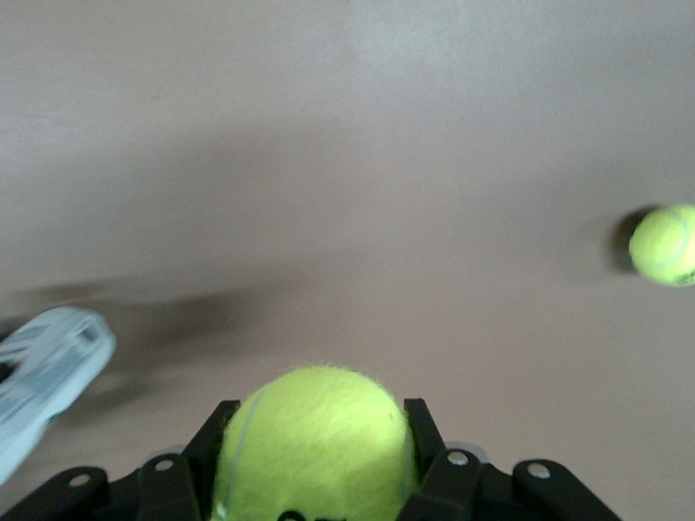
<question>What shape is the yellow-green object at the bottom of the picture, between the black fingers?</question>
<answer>It is round, like a sphere.</answer>
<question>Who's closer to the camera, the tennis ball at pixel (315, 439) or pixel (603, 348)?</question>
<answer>The tennis ball at pixel (315, 439)</answer>
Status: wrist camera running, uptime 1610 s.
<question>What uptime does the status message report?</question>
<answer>1610 s</answer>
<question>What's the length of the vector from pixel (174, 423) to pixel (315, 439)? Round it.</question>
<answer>39 centimetres</answer>
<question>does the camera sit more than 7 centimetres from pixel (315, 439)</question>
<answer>Yes</answer>
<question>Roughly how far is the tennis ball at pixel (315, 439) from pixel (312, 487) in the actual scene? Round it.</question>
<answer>1 centimetre</answer>
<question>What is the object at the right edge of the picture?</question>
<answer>A tennis ball</answer>
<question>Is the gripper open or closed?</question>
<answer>Open</answer>
